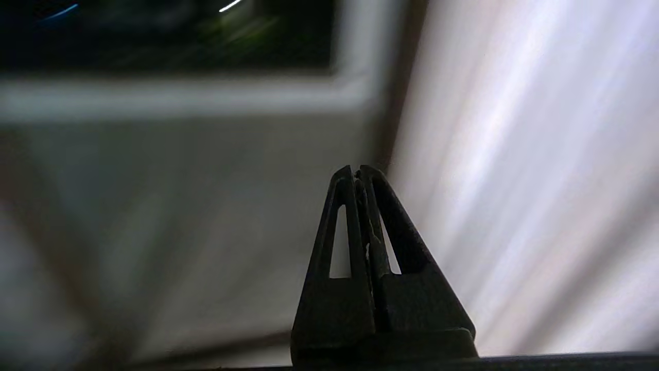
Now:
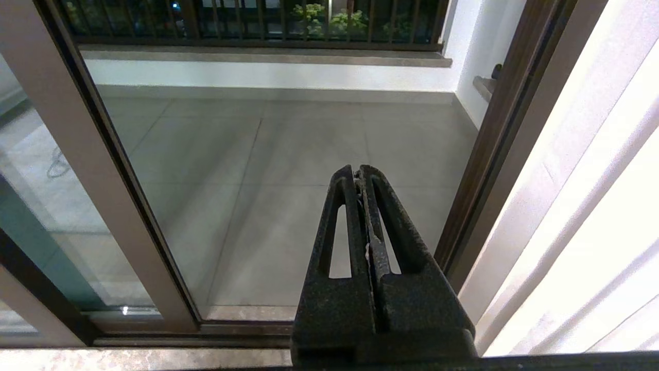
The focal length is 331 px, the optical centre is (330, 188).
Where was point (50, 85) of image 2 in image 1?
out of view
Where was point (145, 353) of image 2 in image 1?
out of view
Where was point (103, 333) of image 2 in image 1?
out of view
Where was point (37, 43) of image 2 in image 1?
out of view
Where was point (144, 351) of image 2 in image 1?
out of view
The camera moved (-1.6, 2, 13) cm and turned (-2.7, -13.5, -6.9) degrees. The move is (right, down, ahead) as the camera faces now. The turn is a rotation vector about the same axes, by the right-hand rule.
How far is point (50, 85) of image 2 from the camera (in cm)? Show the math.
Match in image 1: out of view, so can't triangulate
Depth by eye ~ 45.8 cm
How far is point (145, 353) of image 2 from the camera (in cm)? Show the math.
Match in image 1: out of view, so can't triangulate
Depth by eye ~ 95.4 cm
